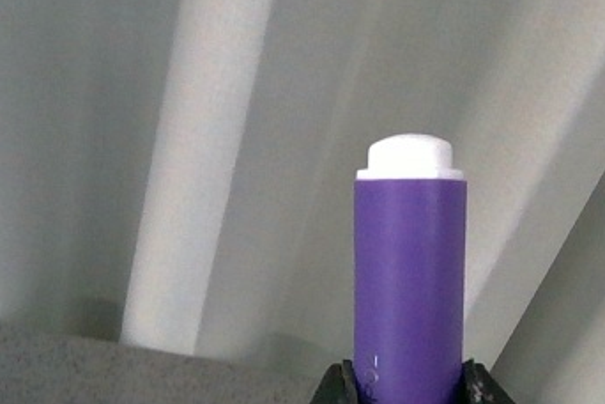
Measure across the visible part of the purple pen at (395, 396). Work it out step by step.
Physical size ≈ 1.2 cm
Endpoints: (362, 396), (455, 398)
Size in the image = √((455 - 362)² + (398 - 396)²) = 93 px
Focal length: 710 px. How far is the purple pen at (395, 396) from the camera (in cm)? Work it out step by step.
Depth = focal length × physical size / size in the image = 710 × 1.2 / 93 = 9.2 cm
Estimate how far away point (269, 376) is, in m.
0.446
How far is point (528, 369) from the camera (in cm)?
50.7
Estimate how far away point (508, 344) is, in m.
0.488
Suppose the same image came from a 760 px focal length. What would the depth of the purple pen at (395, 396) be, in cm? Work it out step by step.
Depth = focal length × physical size / size in the image = 760 × 1.2 / 93 = 9.8 cm
